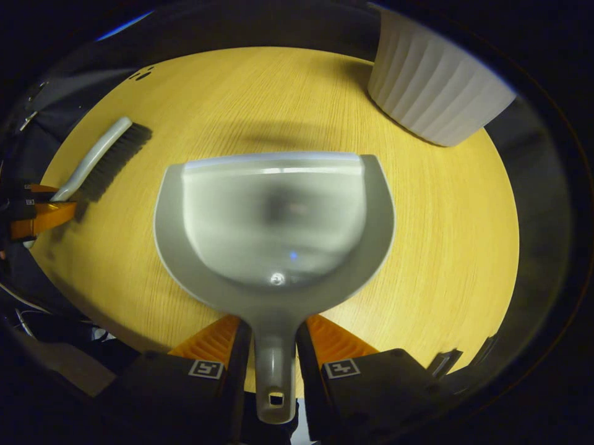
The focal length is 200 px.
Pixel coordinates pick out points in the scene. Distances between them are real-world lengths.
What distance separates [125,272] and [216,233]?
13.0 cm

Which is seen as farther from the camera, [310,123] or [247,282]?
[310,123]

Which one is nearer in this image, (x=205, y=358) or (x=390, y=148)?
(x=205, y=358)

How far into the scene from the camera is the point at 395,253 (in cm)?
18.3

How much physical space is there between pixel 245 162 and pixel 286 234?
7.9 centimetres

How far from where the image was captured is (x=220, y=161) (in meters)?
0.156

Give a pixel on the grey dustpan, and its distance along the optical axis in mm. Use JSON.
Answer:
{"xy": [277, 216], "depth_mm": 166}

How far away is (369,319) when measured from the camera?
0.164 m

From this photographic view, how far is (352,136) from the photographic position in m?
0.216

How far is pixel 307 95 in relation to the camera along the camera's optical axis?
9.07 inches

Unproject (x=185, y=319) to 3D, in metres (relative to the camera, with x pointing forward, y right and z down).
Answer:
(0.148, -0.105, 0.107)

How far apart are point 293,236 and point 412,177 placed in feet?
0.558

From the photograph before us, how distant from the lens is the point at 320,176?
168 mm

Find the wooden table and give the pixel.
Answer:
(451, 247)

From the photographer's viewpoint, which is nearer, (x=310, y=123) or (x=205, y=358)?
(x=205, y=358)

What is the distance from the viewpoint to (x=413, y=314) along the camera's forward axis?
6.59 inches

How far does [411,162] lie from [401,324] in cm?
21.7

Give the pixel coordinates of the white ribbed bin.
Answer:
[435, 93]

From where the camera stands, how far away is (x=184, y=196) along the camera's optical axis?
0.158m

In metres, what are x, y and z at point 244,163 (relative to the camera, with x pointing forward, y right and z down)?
(0.159, -0.044, -0.058)
